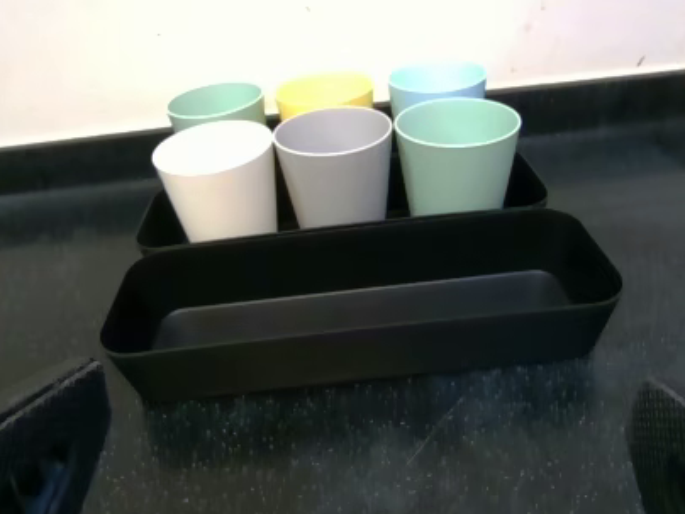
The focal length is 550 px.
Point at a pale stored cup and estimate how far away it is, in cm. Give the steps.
Pixel: (353, 131)
Edge pixels: (283, 171), (389, 161)
Apparent size = sqrt((389 - 283)**2 + (171 - 161)**2) = 106 px
True size ~ 6.8 cm
Depth = focal length * true size / apparent size = 550 * 6.8 / 106 = 35.3 cm
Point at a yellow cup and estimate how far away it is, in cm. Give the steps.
Pixel: (334, 89)
Edge pixels: (276, 101), (372, 86)
Apparent size = sqrt((372 - 276)**2 + (101 - 86)**2) = 97 px
True size ~ 7.9 cm
Depth = focal length * true size / apparent size = 550 * 7.9 / 97 = 44.8 cm
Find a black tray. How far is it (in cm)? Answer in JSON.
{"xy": [450, 292], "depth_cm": 34.8}
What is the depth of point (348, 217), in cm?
35.7
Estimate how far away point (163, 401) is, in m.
0.295
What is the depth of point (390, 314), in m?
0.336
